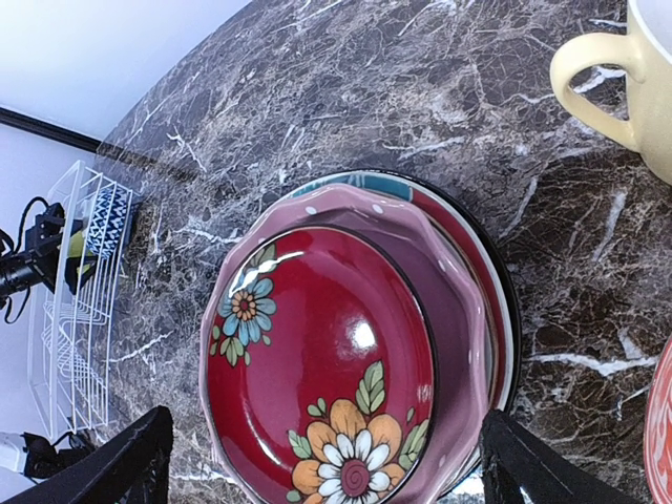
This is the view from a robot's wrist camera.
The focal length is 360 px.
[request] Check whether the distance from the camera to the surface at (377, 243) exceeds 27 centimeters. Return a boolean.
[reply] False
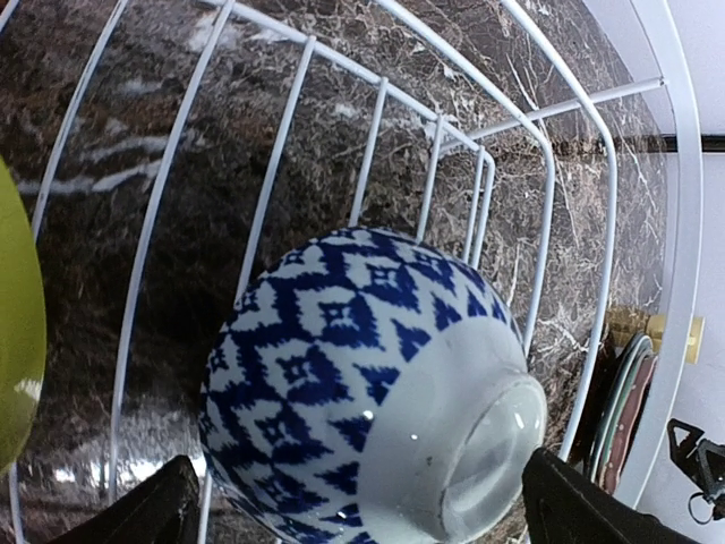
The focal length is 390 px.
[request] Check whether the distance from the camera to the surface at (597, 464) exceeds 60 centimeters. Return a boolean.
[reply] False
